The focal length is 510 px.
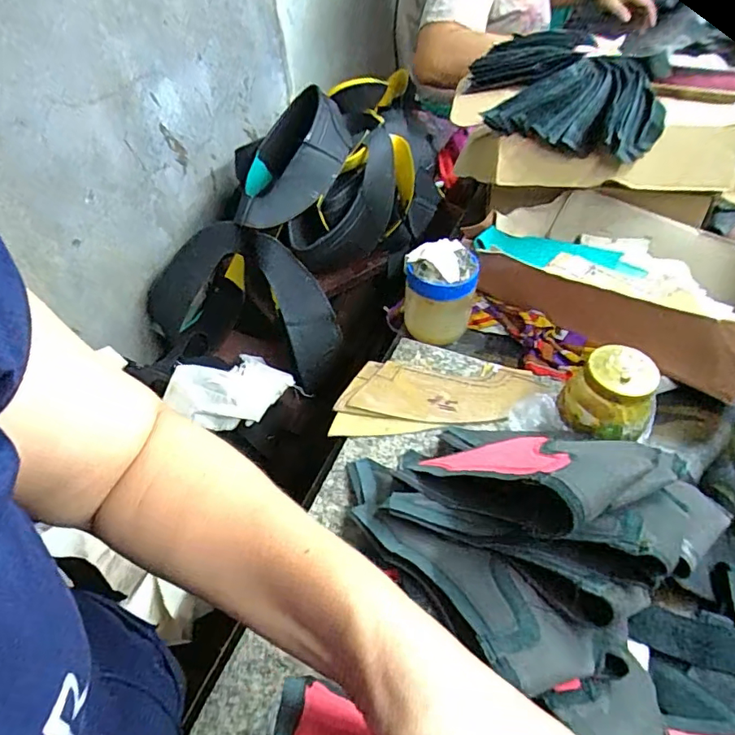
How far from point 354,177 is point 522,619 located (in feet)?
2.582

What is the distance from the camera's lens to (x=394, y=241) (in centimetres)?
93.7

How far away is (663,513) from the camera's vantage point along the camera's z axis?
0.323 meters

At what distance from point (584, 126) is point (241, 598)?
600 millimetres

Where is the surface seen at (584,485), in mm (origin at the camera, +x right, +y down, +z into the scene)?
(121, 66, 285)

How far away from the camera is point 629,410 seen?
16.01 inches

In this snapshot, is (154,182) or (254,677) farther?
(154,182)

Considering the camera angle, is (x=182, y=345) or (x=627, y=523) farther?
(x=182, y=345)

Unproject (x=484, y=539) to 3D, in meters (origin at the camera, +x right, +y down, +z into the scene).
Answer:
(0.077, 0.112, 0.334)

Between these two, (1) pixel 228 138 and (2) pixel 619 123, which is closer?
(2) pixel 619 123

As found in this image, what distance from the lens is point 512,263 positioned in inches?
20.55

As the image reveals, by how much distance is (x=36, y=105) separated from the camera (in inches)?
24.76

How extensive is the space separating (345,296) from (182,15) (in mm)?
496

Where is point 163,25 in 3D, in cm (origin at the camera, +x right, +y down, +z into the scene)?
(-30.4, -50.8, 75.9)

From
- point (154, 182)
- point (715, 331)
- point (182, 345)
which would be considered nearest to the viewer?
point (715, 331)

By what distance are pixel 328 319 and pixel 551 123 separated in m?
0.396

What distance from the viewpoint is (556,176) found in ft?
1.998

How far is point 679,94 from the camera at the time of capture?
60.9 cm

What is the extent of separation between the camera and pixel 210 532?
0.262 meters

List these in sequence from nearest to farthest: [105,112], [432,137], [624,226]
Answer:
[624,226]
[105,112]
[432,137]

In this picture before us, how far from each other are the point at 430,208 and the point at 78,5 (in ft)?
1.987

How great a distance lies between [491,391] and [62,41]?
2.219 feet

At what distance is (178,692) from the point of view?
0.367 metres
